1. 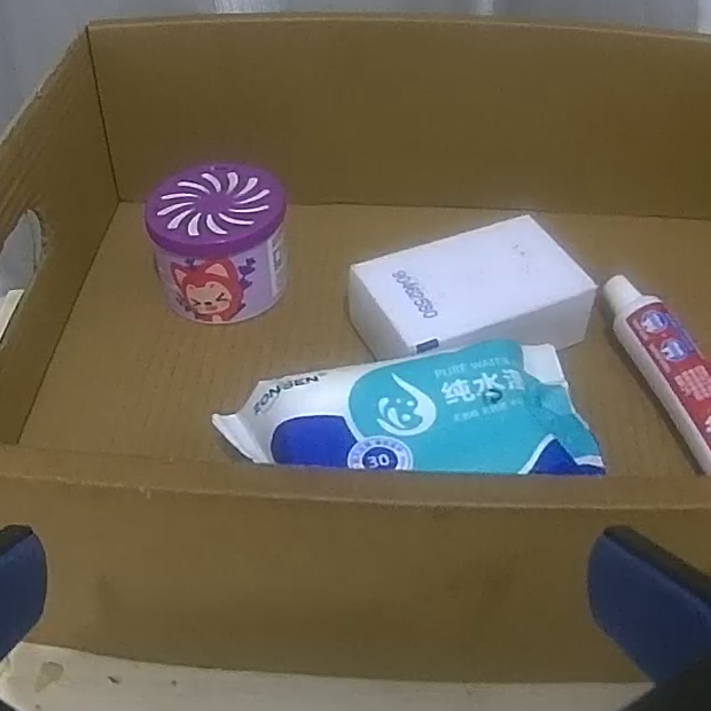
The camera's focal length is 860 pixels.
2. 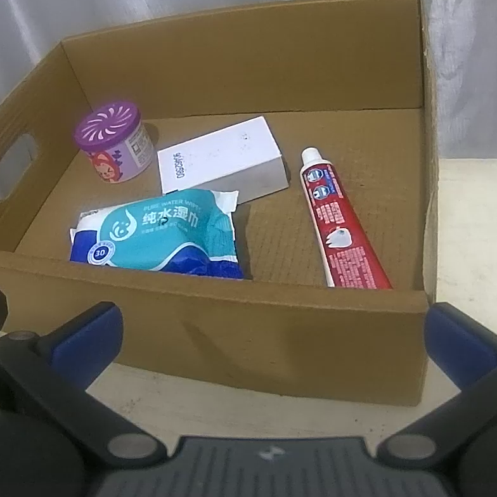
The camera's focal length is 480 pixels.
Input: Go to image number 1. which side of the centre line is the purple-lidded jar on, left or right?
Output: Left.
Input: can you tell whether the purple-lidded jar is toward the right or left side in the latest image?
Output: Left.
